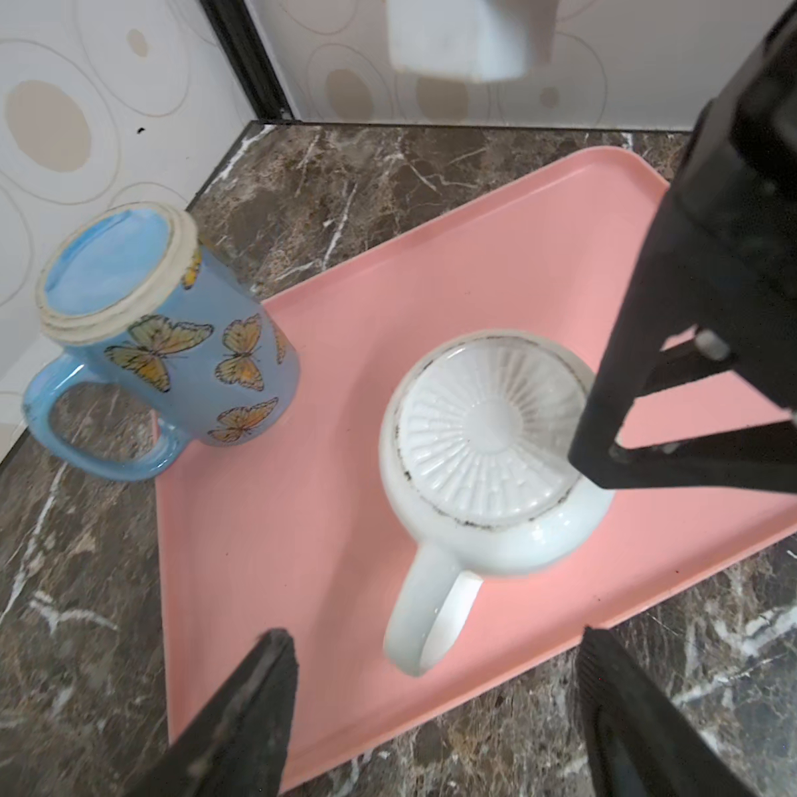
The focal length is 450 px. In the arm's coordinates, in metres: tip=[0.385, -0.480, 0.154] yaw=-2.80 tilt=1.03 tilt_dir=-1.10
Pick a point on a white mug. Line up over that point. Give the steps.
White mug: pixel (485, 442)
Going straight down, the gripper lands at: (493, 672)
Gap right in the picture ≈ 0.009 m
Gap up in the picture ≈ 0.067 m
Picture right, in the arm's axes = (cos(yaw), sin(yaw)) = (cos(-2.80), sin(-2.80)) = (-0.942, -0.335)
Picture up, in the arm's axes = (-sin(yaw), cos(yaw)) = (0.335, -0.942)
Move = gap right * picture right + gap up * picture up = 0.009 * (-0.942, -0.335) + 0.067 * (0.335, -0.942) = (0.014, -0.066) m
New position = tip + move = (0.385, -0.480) + (0.014, -0.066) = (0.399, -0.546) m
Distance to move = sqrt(0.014^2 + (-0.066)^2) = 0.067 m
Lined up to begin with (within 0.02 m)? 0.067 >= 0.02, so no
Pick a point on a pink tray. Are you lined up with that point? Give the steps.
Pink tray: pixel (331, 358)
Going straight down, the gripper lands at: (493, 672)
Gap right in the picture ≈ -0.099 m
Gap up in the picture ≈ 0.176 m
Picture right, in the arm's axes = (cos(yaw), sin(yaw)) = (cos(-2.80), sin(-2.80)) = (-0.942, -0.335)
Picture up, in the arm's axes = (-sin(yaw), cos(yaw)) = (0.335, -0.942)
Move = gap right * picture right + gap up * picture up = -0.099 * (-0.942, -0.335) + 0.176 * (0.335, -0.942) = (0.152, -0.133) m
New position = tip + move = (0.385, -0.480) + (0.152, -0.133) = (0.537, -0.613) m
Distance to move = sqrt(0.152^2 + (-0.133)^2) = 0.202 m
Lined up (within 0.02 m)? 0.202 >= 0.02, so no
